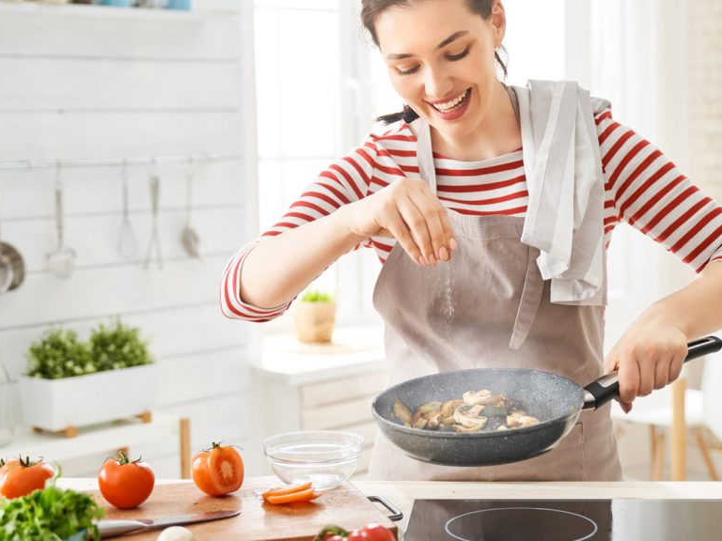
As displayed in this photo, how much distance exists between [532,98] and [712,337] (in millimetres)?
521

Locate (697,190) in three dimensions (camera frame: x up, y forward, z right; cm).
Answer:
(13, 167, 52)

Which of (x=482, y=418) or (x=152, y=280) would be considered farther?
(x=152, y=280)

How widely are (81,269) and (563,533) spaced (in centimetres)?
197

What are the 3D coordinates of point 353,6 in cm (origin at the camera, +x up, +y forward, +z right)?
(92, 379, -3)

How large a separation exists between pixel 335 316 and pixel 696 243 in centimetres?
213

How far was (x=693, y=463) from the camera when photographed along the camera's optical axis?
4.88 m

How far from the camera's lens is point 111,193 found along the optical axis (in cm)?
304

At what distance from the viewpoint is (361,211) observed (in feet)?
4.76

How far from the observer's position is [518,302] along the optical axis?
1727mm

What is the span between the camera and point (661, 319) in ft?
4.88

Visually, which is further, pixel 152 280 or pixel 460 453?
pixel 152 280

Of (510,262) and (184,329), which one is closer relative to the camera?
(510,262)

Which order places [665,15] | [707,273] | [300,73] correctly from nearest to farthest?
1. [707,273]
2. [300,73]
3. [665,15]

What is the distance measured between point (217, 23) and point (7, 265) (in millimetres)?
973

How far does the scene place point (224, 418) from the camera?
3.35m

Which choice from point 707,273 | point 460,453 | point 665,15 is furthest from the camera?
point 665,15

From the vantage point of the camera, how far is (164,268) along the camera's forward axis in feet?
10.4

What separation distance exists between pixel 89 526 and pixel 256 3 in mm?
2819

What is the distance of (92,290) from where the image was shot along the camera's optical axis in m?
3.02

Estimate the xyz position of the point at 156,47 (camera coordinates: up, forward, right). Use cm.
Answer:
(63, 310, -58)

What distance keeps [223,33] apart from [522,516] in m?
2.21

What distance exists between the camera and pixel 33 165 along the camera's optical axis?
9.22ft
